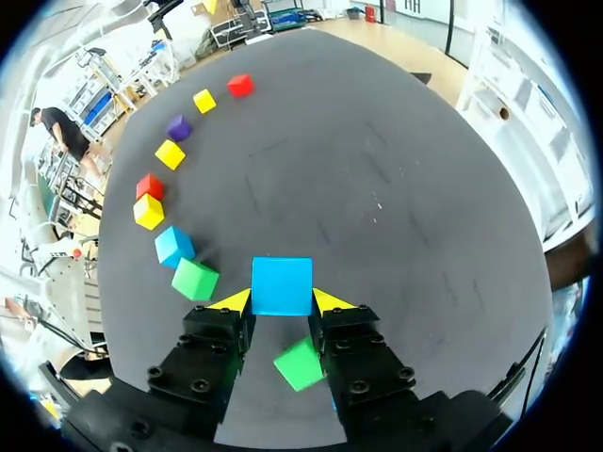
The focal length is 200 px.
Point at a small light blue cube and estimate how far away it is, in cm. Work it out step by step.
Pixel: (282, 286)
Opposite edges: (252, 286), (312, 286)
Apparent size = 312 - 252 = 60 px
Physical size ~ 3.0 cm
Depth = focal length * physical size / apparent size = 200 * 3.0 / 60 = 10.0 cm
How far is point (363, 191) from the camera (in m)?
0.185
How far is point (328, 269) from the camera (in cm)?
16.5
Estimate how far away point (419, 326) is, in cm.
12.7
